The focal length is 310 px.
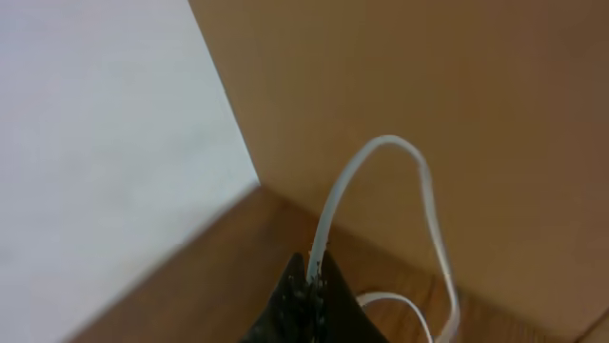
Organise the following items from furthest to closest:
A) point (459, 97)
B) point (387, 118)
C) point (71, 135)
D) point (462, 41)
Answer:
1. point (71, 135)
2. point (387, 118)
3. point (459, 97)
4. point (462, 41)

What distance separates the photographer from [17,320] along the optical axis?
0.996 feet

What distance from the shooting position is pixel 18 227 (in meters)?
0.280

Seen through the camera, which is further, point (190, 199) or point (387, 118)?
point (190, 199)

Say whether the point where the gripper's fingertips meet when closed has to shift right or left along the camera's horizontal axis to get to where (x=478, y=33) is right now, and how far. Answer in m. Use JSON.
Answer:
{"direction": "right", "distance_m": 0.100}

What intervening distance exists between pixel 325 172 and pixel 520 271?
0.200 m

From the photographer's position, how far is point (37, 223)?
0.952 feet

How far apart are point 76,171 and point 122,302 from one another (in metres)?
0.183

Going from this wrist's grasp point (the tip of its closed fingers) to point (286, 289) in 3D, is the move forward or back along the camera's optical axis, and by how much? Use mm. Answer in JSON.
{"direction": "back", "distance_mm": 25}

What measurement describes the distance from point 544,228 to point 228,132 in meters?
0.356

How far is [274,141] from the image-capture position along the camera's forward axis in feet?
1.258

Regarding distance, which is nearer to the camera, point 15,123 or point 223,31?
point 15,123

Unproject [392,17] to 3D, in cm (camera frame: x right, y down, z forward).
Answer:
(5.9, -9.9, 19.9)

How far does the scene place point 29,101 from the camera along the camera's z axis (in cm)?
25.8

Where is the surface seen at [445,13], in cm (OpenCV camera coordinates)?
(8.4, -9.1, 17.8)

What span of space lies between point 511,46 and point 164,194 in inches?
14.63

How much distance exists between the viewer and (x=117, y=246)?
35.8cm

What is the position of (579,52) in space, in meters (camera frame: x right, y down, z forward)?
(0.137, -0.058, 0.151)

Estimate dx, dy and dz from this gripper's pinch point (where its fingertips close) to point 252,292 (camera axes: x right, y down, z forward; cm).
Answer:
(-5.9, 11.1, 27.4)

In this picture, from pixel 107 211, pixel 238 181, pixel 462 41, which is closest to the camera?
pixel 462 41

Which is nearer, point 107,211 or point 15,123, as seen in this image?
point 15,123

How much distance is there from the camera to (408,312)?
0.322 meters

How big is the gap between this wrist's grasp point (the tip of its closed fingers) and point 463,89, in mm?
170

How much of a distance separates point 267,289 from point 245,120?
212 millimetres

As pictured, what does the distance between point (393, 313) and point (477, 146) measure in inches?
7.93

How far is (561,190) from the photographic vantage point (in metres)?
0.195

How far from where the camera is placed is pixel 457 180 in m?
0.242
